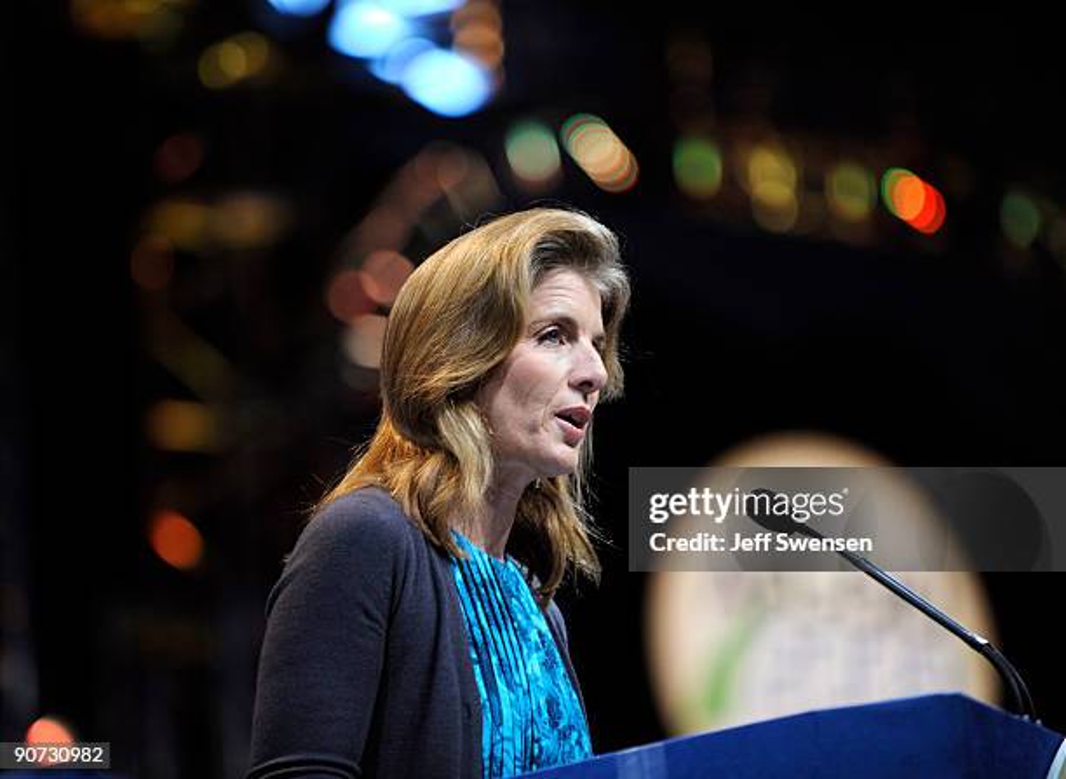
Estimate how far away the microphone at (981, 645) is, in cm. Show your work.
Opposite edges: (750, 493), (1032, 697)
True size parallel to the image plane ~ 28.5 cm
Apparent size = sqrt((1032 - 750)**2 + (697 - 493)**2) = 348 px
Focal length ~ 5440 px
Distance from the camera = focal length * true size / apparent size = 5440 * 28.5 / 348 = 445.5 cm
